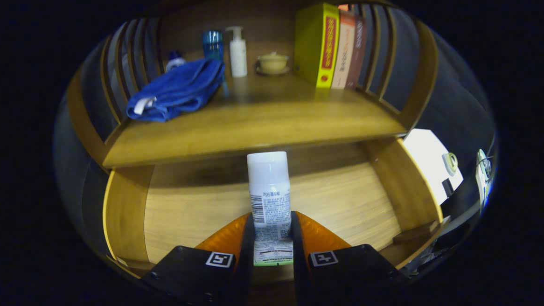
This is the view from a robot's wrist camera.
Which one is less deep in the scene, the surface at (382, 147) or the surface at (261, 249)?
The surface at (261, 249).
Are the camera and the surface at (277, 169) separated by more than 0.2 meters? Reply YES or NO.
NO.
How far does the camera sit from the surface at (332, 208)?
About 0.28 meters.
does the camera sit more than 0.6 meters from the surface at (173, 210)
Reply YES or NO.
NO.
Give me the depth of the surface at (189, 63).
About 0.27 meters.
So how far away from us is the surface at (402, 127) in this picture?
About 0.24 meters.
